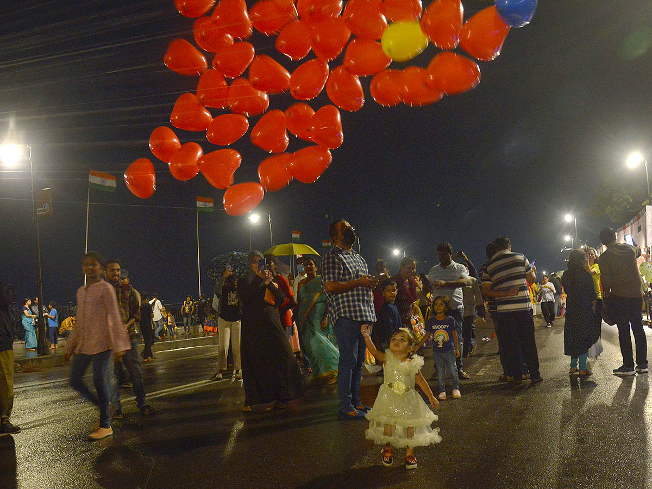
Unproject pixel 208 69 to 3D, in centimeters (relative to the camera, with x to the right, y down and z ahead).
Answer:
(-201, -300, 919)

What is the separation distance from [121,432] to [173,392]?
2.54 metres

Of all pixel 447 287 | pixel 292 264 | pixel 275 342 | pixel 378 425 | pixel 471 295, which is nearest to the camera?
pixel 378 425

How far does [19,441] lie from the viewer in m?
5.00

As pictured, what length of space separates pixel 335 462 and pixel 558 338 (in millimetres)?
10835

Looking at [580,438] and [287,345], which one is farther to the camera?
[287,345]

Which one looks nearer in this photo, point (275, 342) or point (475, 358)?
point (275, 342)

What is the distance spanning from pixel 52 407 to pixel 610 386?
6816 millimetres

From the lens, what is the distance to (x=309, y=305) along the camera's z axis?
25.6ft

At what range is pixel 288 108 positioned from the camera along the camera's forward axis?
946 centimetres

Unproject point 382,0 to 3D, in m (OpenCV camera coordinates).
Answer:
(0.83, -3.59, 7.88)

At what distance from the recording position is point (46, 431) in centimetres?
536

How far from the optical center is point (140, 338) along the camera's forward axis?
989cm

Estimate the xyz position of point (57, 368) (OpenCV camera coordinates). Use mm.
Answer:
(-6768, 3113, 13492)

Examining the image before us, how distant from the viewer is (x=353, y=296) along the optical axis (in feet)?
17.0

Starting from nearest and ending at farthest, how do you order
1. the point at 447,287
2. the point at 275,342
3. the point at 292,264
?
the point at 275,342
the point at 447,287
the point at 292,264

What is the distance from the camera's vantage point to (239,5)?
841 centimetres

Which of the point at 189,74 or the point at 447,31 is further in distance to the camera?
the point at 189,74

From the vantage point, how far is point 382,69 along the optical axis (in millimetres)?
8258

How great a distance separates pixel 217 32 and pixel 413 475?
7.45 meters

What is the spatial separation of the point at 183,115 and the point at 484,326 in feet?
23.5

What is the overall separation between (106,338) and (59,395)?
367 cm

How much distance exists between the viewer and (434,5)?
732 centimetres
